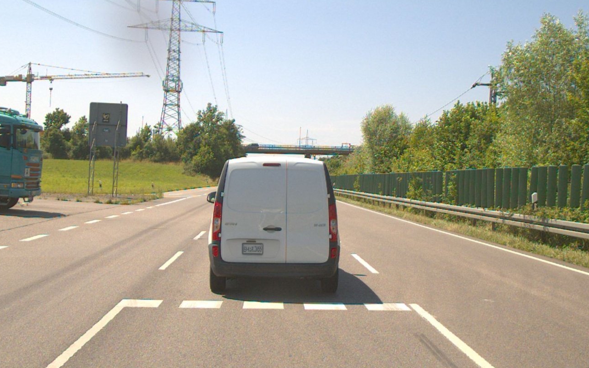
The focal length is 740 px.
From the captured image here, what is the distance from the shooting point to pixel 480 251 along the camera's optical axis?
646 inches

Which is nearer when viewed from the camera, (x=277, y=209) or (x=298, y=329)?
(x=298, y=329)

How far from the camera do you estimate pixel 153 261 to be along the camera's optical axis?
13.1 meters

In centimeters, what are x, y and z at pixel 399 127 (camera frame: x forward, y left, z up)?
(6114, -862, 448)

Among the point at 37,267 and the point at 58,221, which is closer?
the point at 37,267

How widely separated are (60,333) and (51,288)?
3.05 meters

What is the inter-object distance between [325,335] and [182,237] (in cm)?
1170

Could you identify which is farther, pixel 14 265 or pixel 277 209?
pixel 14 265

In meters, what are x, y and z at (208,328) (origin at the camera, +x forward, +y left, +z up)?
(7.51, 0.87, -1.40)

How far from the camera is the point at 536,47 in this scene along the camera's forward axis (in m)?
25.8

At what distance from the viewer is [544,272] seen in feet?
41.8

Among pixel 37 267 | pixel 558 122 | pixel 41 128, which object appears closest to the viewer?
pixel 37 267

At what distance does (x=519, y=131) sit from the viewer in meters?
27.2

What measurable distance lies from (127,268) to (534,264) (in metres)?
7.55

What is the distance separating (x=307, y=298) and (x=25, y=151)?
19.1 m

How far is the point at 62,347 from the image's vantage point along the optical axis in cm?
661

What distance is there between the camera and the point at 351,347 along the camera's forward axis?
683 cm

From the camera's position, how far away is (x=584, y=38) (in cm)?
2587

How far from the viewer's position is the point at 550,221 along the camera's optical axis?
1740 cm

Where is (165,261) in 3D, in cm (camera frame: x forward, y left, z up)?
(1323, 232, -132)

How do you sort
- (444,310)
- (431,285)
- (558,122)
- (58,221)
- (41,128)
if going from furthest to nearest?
(41,128) > (558,122) > (58,221) > (431,285) > (444,310)

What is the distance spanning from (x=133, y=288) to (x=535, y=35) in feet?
72.0

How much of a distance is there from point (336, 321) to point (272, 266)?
5.02 ft
